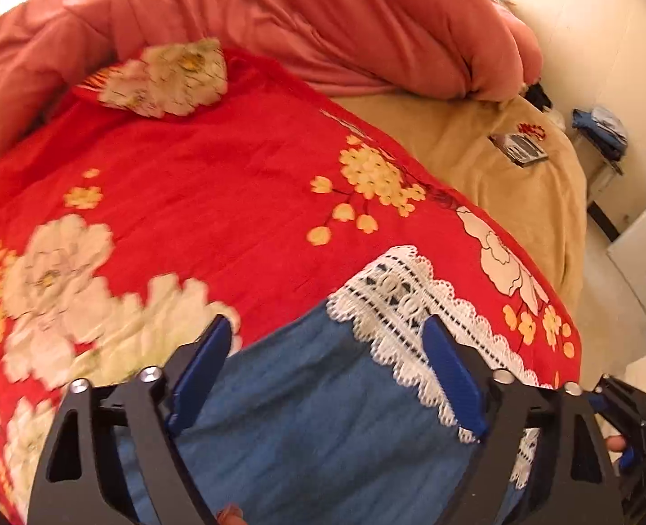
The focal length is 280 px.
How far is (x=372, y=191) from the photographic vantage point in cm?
22.8

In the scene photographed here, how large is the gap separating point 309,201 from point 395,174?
0.299 ft

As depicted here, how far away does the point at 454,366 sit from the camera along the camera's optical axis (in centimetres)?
8.4

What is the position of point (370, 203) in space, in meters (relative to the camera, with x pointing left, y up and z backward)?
(-0.039, 0.048, -0.224)

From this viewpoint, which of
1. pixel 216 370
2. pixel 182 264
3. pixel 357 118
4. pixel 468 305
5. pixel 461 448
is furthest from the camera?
pixel 357 118

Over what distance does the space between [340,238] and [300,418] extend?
0.424 ft

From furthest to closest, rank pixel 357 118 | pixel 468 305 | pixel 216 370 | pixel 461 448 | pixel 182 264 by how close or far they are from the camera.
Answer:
1. pixel 357 118
2. pixel 182 264
3. pixel 468 305
4. pixel 461 448
5. pixel 216 370

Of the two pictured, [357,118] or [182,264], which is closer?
[182,264]

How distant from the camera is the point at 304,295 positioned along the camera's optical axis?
184 millimetres

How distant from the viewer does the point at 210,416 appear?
0.12m

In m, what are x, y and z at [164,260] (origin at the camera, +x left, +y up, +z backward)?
(0.117, 0.001, -0.181)

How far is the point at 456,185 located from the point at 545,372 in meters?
0.21

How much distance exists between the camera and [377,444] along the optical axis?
126 millimetres

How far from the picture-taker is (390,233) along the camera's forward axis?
21.2 cm

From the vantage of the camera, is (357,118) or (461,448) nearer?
(461,448)

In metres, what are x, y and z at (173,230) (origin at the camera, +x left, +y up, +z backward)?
(0.117, 0.024, -0.194)

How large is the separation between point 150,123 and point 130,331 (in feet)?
0.77

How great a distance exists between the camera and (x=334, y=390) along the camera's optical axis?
0.14m

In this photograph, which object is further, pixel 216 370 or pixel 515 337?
pixel 515 337

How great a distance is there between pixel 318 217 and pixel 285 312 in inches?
3.15

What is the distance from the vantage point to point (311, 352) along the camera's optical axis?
148mm

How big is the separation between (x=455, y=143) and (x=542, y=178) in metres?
0.17

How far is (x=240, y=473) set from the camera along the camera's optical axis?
0.11 metres
